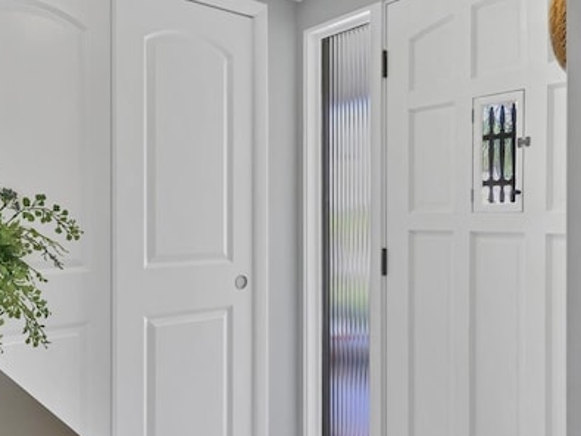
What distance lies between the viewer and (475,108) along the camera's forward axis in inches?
81.0

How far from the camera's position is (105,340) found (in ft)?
7.14

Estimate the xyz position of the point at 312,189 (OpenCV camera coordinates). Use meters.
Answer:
(0.10, -0.13, 2.71)

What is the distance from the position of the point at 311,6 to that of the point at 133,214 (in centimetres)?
124

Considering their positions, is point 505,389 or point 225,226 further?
point 225,226

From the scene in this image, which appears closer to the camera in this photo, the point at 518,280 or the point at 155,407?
the point at 518,280

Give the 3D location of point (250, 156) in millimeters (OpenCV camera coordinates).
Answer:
(-174, -265, 2589)

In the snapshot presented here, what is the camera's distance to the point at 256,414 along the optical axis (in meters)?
2.58

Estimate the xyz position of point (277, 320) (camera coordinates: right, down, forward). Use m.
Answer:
(-0.06, 0.47, 2.66)

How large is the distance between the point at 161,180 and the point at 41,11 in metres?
0.71

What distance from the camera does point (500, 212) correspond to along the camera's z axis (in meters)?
1.98

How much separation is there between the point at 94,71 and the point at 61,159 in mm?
351

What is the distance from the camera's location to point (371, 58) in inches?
94.8

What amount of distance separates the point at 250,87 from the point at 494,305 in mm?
1357

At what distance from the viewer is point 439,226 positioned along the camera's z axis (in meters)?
2.16

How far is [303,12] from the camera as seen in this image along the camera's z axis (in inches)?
107

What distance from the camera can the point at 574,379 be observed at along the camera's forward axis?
3.70 ft

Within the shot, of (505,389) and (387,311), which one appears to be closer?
(505,389)

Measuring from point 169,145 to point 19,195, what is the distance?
0.60m

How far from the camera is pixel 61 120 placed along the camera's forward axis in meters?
2.08

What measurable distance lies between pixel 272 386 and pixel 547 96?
1.64 metres
